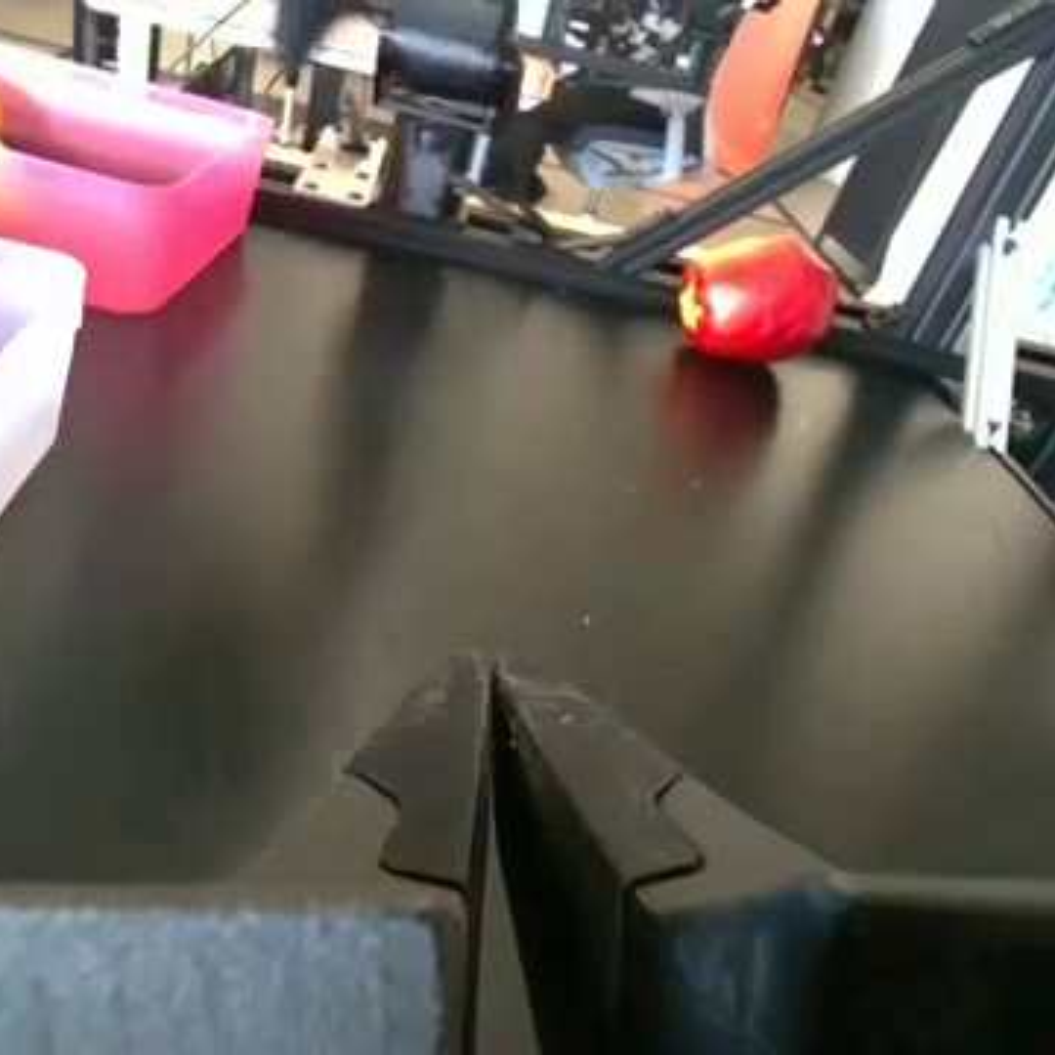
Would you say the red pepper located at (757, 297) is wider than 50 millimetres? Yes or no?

Yes

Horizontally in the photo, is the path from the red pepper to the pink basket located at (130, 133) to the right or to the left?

Left

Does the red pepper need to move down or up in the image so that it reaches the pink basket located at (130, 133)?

Up

